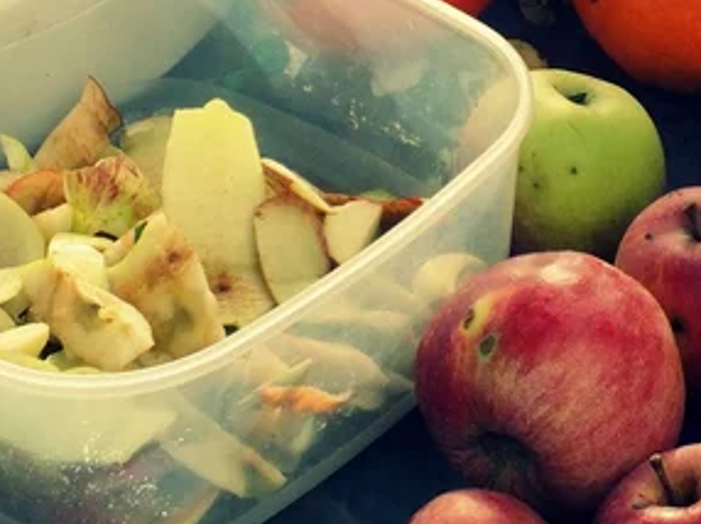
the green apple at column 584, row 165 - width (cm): 6
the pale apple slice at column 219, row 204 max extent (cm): 7
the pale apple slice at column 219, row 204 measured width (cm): 3
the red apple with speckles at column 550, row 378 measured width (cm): 8
